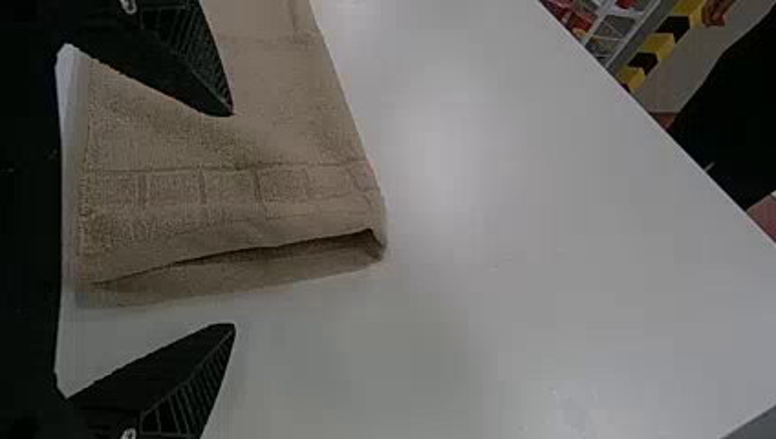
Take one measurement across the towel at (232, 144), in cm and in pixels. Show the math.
Actual size ≈ 16.6 cm
Opposite edges: (81, 165), (355, 128)
Size in the image = √((355 - 81)² + (165 - 128)²) = 276 px
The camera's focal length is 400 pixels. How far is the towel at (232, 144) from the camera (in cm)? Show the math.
Distance from the camera = focal length · actual size / size in the image = 400 · 16.6 / 276 = 24.1 cm
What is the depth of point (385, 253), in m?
0.246
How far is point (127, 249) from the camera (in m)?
0.195
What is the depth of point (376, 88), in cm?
34.5
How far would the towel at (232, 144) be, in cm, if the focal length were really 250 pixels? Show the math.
Distance from the camera = focal length · actual size / size in the image = 250 · 16.6 / 276 = 15.0 cm
